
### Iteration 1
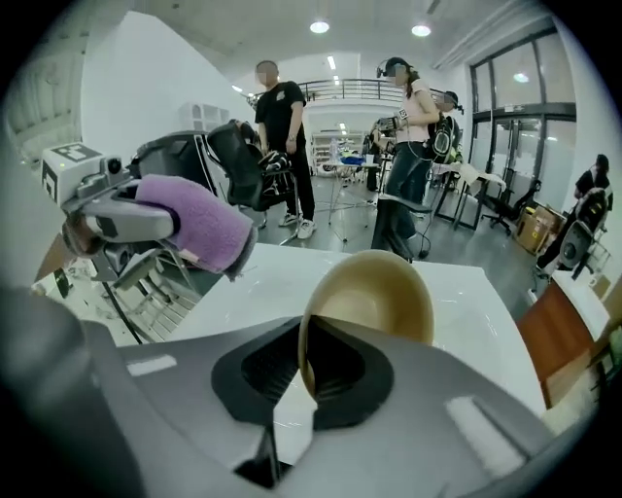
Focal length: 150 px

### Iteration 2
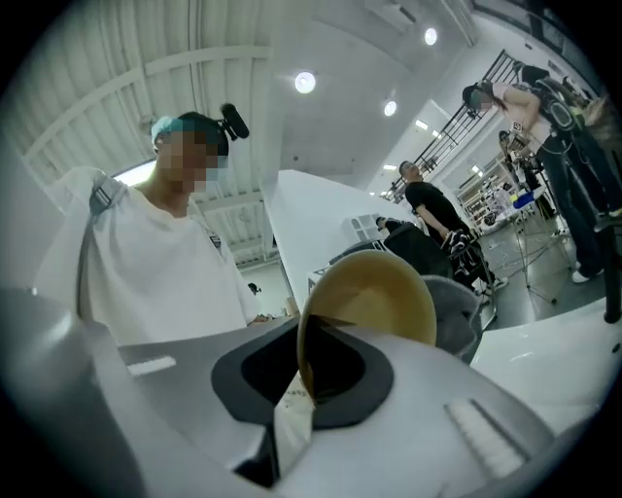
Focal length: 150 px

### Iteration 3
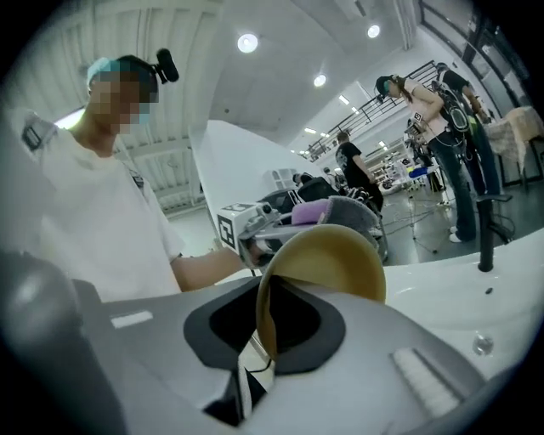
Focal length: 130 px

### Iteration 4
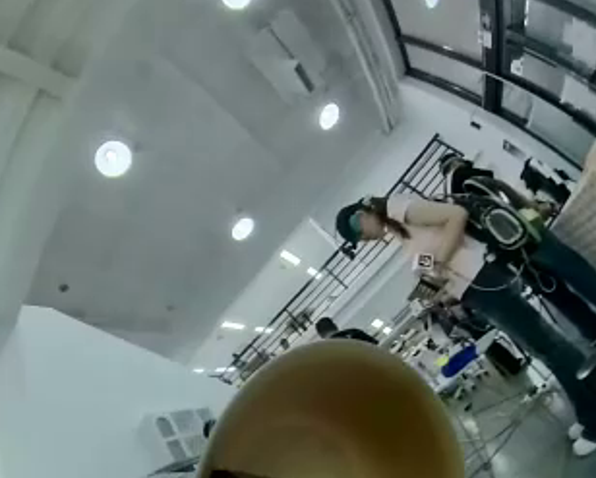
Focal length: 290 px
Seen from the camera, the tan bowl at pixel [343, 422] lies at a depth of 12.5 cm.
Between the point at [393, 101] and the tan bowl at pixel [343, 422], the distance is 754.0 cm.
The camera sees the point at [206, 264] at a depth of 682.8 cm.
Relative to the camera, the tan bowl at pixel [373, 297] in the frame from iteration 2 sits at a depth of 13.2 cm.
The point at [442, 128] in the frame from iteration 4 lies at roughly 630.2 cm from the camera.
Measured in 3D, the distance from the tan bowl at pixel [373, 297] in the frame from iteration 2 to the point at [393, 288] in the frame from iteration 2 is 2.2 cm.
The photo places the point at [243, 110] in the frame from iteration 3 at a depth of 463.8 cm.
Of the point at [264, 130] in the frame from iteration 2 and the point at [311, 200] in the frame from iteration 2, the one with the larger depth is the point at [311, 200] in the frame from iteration 2.
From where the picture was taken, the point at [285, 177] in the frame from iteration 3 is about 311.1 cm away.
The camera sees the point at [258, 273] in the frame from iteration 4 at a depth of 769.9 cm.
